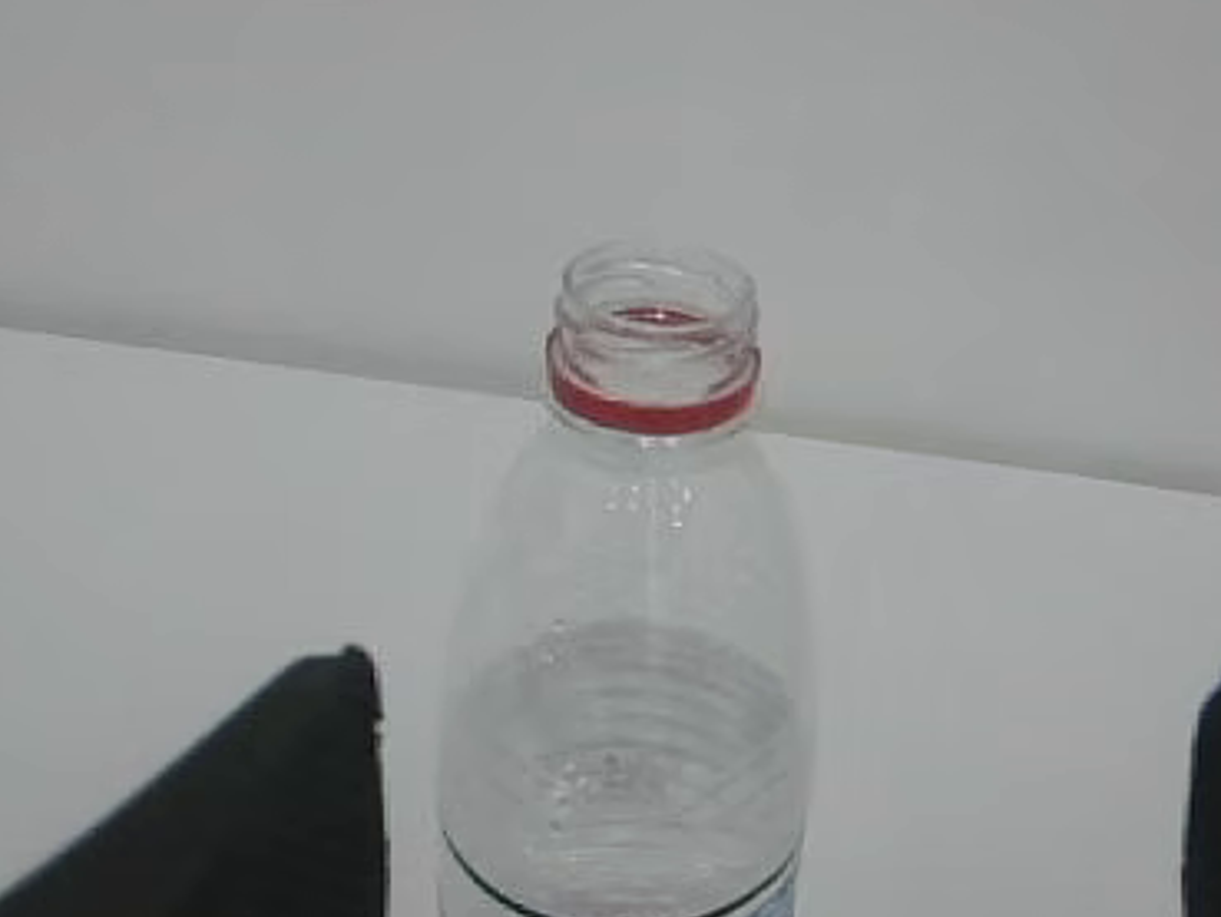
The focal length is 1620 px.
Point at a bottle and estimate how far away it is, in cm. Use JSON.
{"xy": [623, 766], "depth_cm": 24.8}
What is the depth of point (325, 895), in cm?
10.4
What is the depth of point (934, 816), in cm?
44.9
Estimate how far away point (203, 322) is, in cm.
62.6
